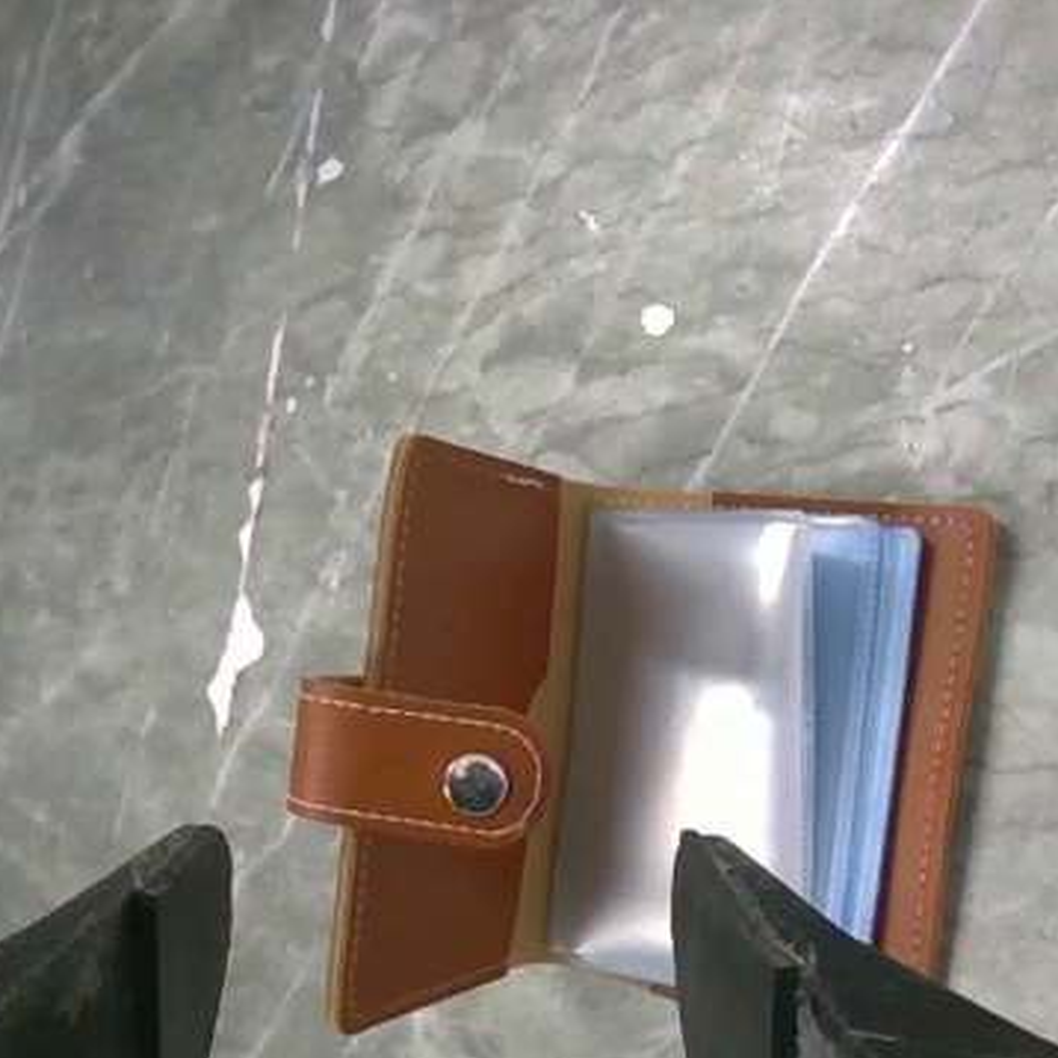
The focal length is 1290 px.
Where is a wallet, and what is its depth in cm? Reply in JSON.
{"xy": [672, 660], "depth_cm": 24.9}
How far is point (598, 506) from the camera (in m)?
0.255
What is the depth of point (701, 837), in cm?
13.7
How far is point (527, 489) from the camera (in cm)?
24.1
